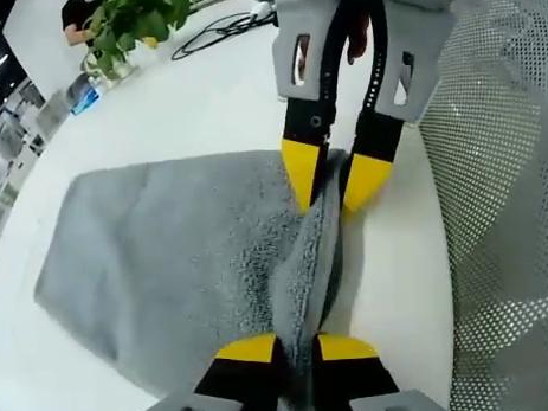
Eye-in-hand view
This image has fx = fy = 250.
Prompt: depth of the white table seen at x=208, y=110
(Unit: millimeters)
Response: Roughly 279 mm.

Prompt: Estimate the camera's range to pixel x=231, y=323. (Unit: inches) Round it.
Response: I'd say 5 in.

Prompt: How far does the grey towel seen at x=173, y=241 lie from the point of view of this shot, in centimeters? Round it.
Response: Somewhere near 16 cm.

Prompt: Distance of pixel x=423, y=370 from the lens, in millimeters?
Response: Roughly 90 mm.

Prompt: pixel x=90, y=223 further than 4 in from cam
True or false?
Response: true

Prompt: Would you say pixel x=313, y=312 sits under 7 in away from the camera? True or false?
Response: true

